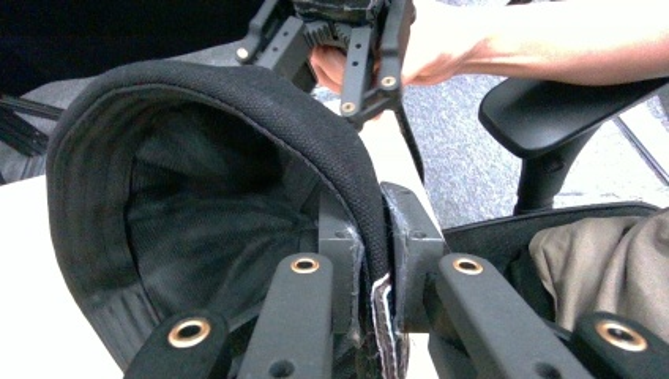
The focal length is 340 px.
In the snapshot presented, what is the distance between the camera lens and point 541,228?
0.484 metres

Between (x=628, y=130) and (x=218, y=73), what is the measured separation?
147.8cm

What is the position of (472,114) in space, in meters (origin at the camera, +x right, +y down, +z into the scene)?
(0.505, -0.276, 1.252)

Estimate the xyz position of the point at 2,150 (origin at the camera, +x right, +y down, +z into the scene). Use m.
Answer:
(-1.368, -0.161, 1.401)

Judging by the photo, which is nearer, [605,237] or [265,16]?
[265,16]

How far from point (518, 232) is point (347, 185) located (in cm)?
48.3

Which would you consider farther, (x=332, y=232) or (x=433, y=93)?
(x=433, y=93)

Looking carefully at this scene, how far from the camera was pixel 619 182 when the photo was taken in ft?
3.477

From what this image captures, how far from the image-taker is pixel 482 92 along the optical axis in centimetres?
130.3

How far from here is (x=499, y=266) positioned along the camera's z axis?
0.447 meters

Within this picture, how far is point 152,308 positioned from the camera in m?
0.178

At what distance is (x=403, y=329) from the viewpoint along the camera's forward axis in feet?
0.276

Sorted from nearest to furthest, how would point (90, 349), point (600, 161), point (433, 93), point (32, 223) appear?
point (90, 349) → point (32, 223) → point (600, 161) → point (433, 93)

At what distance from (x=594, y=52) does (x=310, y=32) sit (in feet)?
0.837

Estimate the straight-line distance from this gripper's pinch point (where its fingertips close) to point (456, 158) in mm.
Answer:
1132

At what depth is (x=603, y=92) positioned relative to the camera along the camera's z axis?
13.52 inches

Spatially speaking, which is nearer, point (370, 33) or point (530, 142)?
point (370, 33)

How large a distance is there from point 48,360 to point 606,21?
0.557m

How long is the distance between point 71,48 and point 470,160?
55.42 inches

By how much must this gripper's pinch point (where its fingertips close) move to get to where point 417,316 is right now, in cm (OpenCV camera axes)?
(1.0, 2.3, -3.1)

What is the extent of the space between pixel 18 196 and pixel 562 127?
603 mm

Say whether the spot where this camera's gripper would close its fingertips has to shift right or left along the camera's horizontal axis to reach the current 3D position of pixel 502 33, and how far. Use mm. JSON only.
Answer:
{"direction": "right", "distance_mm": 124}

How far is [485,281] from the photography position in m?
0.066

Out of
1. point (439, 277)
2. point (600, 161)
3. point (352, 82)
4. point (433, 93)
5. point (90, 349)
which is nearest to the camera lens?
point (439, 277)

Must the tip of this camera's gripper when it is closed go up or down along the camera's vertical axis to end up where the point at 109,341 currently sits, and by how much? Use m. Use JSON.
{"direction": "down", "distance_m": 0.068}

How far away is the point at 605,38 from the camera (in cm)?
28.4

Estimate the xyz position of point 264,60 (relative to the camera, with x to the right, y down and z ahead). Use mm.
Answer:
(-39, -72, 190)
